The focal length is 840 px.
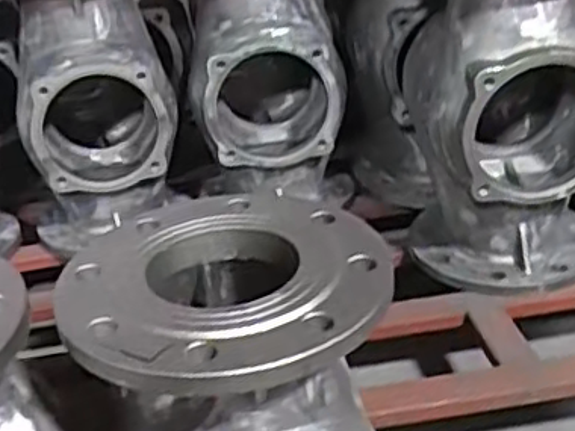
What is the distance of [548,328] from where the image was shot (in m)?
1.06

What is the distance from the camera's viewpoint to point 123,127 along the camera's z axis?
1.20 m

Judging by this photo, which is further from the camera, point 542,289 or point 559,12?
point 542,289

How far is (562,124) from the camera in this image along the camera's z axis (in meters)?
0.94

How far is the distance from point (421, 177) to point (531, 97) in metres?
0.18

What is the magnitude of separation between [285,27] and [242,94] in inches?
8.35

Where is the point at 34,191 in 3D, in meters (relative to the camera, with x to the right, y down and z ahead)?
(-0.398, -0.038, 1.302)

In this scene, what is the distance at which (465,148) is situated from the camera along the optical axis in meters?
0.84

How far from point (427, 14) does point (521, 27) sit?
0.589 ft

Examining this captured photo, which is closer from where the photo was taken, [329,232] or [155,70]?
[329,232]

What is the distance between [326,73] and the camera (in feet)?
3.25

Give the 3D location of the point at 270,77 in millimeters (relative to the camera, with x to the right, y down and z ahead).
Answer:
(-24, -192, 1164)

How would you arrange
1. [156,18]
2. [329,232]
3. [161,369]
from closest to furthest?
[161,369]
[329,232]
[156,18]

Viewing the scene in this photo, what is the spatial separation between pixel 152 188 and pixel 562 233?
501mm

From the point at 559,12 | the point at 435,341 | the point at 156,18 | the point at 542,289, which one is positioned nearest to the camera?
the point at 559,12

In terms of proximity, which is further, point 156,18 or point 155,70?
point 156,18

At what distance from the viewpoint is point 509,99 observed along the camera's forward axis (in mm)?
1025

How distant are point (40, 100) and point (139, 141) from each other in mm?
158

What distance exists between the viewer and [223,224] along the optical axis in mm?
599

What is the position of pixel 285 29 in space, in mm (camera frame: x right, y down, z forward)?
(-3, -222, 997)

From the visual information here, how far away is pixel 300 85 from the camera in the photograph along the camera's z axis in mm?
1190

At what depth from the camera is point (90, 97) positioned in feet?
3.74
